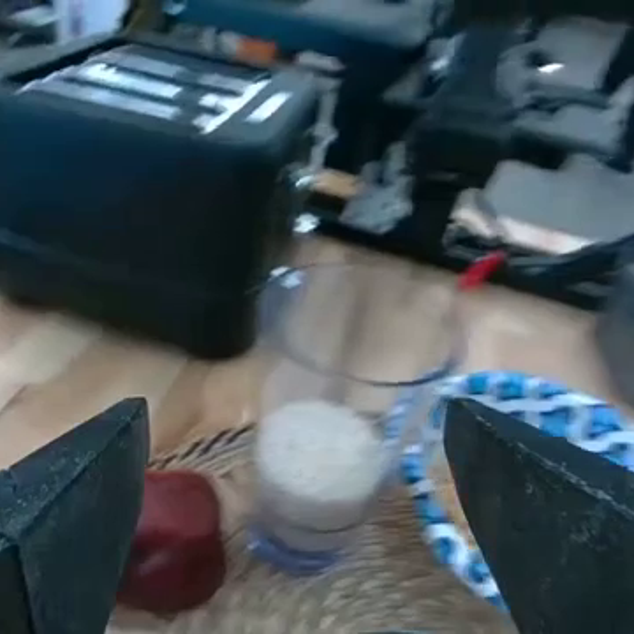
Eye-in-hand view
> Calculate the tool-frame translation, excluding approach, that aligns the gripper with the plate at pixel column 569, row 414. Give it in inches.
You'd move 8.2 inches right and 5.3 inches down.
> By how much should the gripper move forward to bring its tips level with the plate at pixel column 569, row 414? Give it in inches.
It's 9.7 inches.
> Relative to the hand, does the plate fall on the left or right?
Right!
